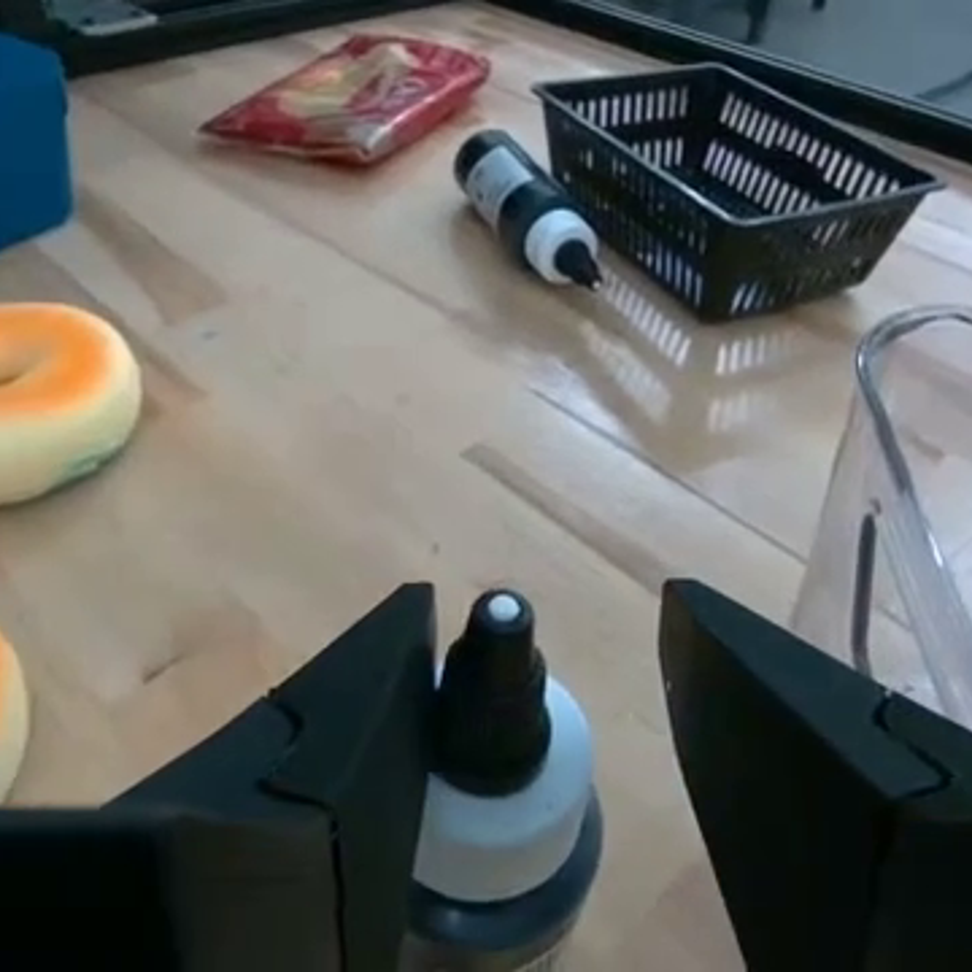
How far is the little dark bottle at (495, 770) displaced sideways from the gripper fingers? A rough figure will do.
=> 1 cm to the left.
